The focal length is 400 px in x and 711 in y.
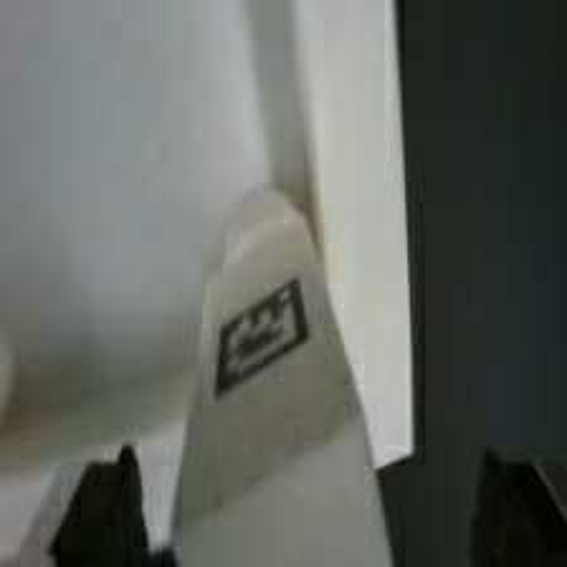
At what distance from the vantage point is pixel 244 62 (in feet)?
0.469

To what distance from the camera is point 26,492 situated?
0.139 metres

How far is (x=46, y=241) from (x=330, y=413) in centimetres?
12.9

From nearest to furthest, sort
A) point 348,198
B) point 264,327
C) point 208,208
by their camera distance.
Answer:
point 264,327, point 348,198, point 208,208

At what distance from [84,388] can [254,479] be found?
12.3 cm

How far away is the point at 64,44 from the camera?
13.6cm

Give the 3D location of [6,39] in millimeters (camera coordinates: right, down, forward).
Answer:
(-95, -45, 134)

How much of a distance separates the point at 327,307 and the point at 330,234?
1.81 inches

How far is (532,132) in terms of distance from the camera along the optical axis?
16.0 centimetres

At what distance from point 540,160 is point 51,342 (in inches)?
7.83

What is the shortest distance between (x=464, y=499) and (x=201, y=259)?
0.140 meters

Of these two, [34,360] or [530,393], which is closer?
[34,360]

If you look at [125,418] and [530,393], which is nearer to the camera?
[125,418]

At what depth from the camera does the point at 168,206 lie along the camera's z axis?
0.150 m

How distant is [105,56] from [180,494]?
0.342 ft

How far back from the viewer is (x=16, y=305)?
5.98 inches

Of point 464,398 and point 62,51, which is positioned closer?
point 62,51

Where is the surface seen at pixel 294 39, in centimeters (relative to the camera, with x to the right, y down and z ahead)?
(0.3, -4.8, 14.3)

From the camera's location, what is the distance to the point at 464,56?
15.2 cm

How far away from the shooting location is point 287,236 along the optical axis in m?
0.123

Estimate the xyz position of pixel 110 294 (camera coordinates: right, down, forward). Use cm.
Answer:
(-6.8, 0.3, 15.4)

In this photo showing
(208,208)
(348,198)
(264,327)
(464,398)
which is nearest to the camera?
(264,327)

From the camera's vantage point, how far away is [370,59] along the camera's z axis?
0.119 metres
